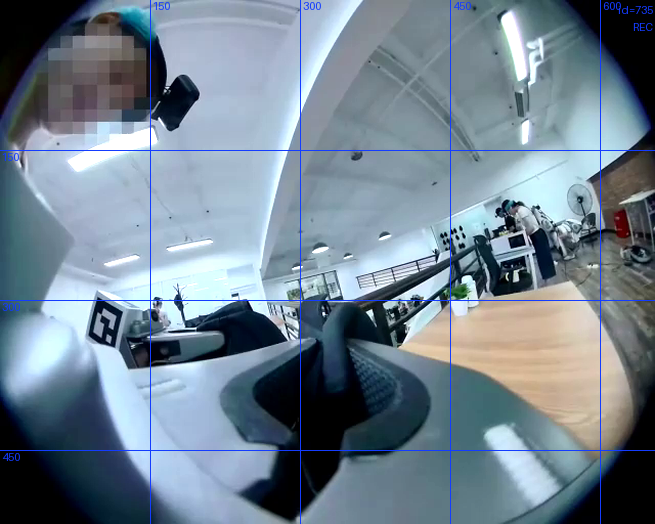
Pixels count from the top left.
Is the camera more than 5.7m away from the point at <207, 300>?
Nope
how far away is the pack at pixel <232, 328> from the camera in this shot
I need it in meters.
0.19m
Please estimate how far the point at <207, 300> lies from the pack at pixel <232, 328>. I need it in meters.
5.33m
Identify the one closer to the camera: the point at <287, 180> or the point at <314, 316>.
The point at <314, 316>
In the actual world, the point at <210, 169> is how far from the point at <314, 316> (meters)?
3.54m
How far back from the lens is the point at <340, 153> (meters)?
2.94m
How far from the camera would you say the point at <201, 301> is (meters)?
3.90m
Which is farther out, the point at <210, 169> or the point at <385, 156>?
The point at <385, 156>
